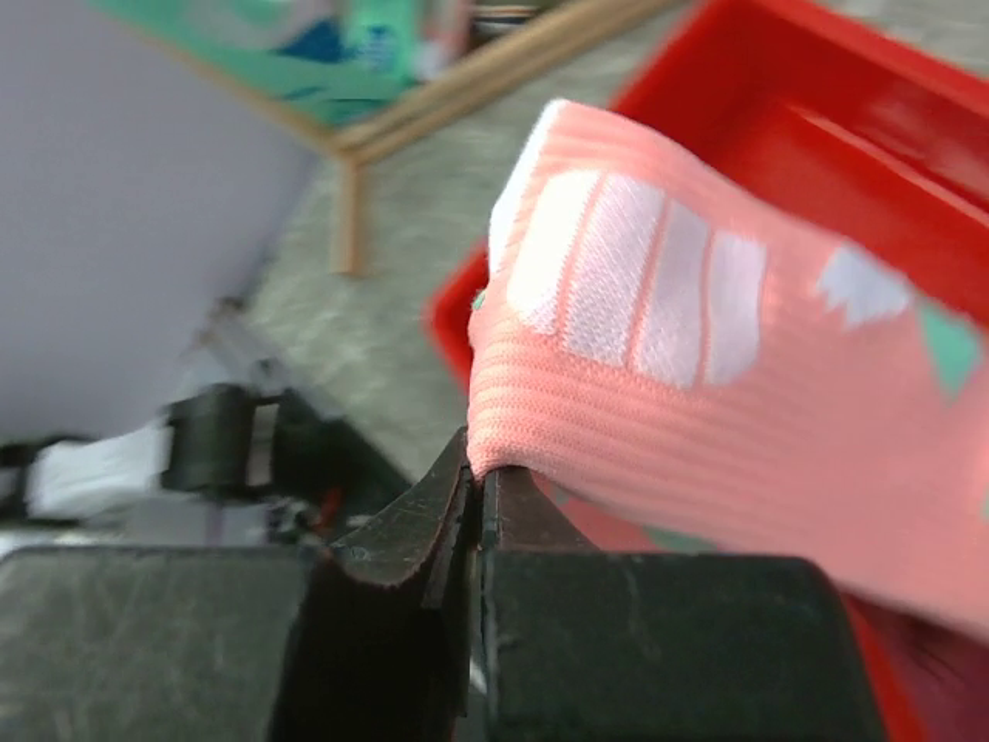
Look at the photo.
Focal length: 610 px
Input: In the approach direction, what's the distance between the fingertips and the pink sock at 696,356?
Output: 0.019 m
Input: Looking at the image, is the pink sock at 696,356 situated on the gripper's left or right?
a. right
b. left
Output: a
